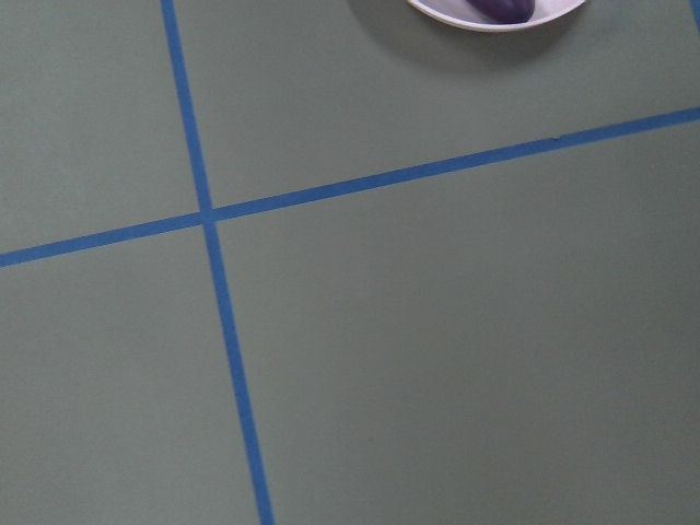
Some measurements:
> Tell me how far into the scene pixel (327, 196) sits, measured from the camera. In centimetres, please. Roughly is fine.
38
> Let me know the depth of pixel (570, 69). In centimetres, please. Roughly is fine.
38
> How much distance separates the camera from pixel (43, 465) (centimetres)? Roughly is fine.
37
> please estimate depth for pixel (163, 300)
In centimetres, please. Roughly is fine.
38
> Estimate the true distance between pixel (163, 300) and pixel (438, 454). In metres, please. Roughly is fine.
0.23
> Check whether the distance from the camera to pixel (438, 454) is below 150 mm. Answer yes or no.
No
